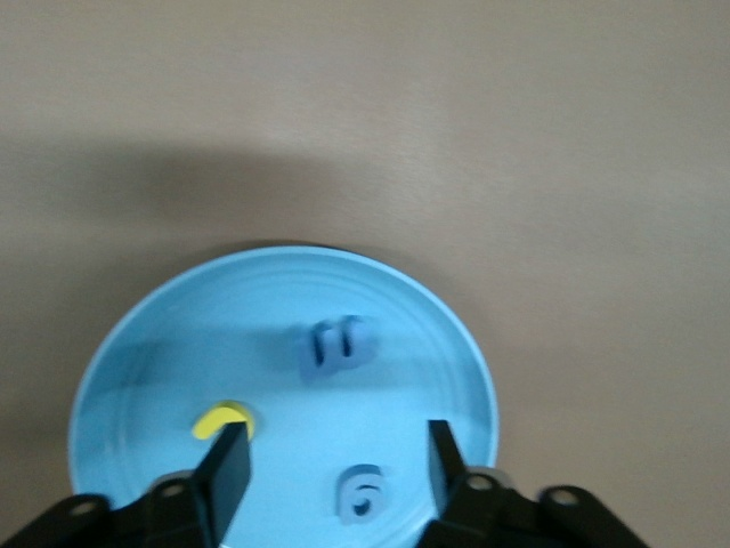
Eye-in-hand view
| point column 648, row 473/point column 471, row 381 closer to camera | point column 471, row 381 |
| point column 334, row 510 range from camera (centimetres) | 23.5 |
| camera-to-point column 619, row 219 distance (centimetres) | 22.8 |
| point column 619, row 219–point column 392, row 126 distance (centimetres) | 12.9 |
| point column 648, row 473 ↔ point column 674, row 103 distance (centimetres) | 21.0 |
